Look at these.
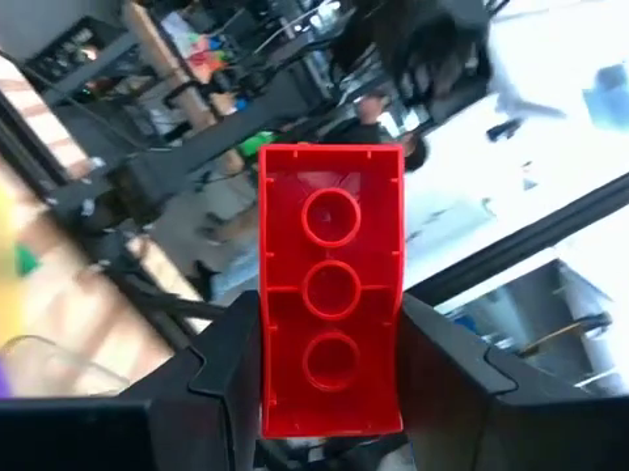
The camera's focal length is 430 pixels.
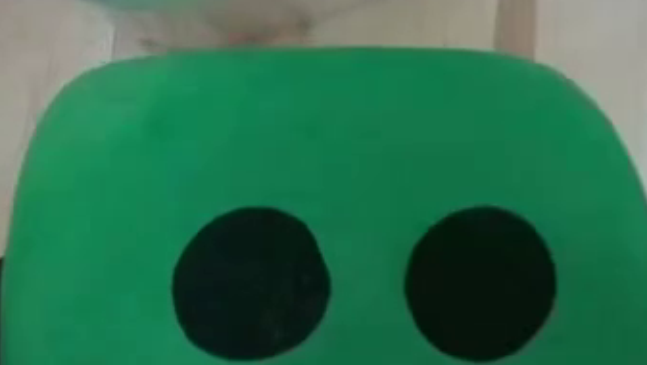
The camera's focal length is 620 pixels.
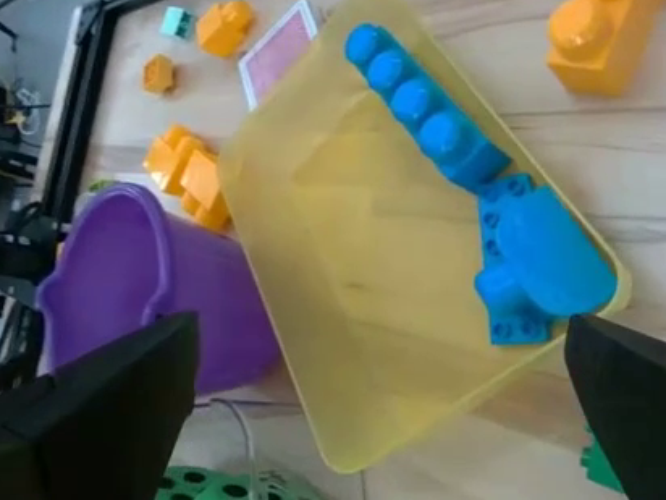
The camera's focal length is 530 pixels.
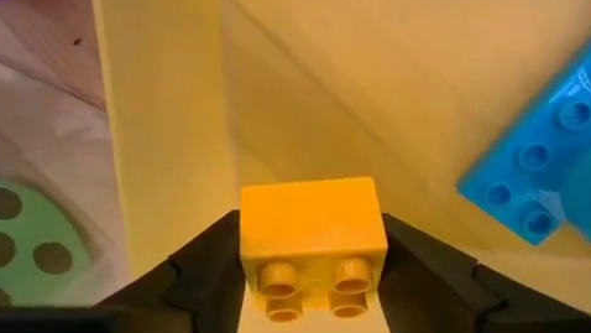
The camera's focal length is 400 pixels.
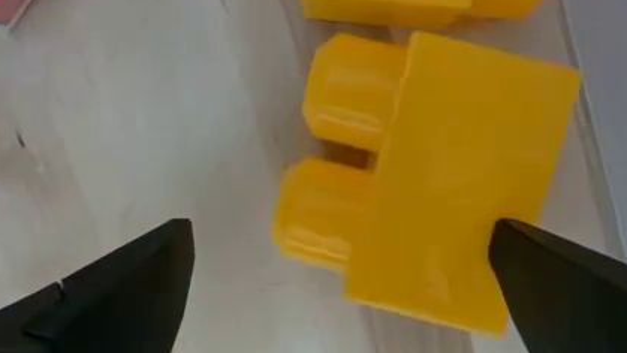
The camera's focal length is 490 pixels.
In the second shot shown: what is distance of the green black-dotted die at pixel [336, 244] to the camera 70 mm
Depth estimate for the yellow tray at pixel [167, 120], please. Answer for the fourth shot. 117 mm
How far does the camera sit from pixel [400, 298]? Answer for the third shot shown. 356 mm
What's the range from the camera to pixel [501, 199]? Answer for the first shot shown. 4617 mm
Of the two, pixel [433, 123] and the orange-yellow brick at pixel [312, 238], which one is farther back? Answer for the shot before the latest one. Pixel [433, 123]
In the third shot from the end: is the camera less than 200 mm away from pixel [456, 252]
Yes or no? No
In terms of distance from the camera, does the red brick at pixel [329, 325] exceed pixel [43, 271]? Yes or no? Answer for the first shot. No
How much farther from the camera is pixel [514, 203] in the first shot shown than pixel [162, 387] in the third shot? 4486 mm
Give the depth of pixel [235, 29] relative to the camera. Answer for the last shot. 129 mm
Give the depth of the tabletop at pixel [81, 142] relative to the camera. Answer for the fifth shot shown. 135 mm
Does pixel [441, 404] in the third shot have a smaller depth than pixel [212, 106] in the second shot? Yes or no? No
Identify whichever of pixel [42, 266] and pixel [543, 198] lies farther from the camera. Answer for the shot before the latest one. Pixel [42, 266]
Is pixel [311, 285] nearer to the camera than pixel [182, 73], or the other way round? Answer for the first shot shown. Pixel [311, 285]
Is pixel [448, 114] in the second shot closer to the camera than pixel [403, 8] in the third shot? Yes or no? Yes
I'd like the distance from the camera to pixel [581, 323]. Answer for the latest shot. 80 mm
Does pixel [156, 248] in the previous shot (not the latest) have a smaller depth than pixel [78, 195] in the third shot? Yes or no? Yes
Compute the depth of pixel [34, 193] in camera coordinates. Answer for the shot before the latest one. 176 mm
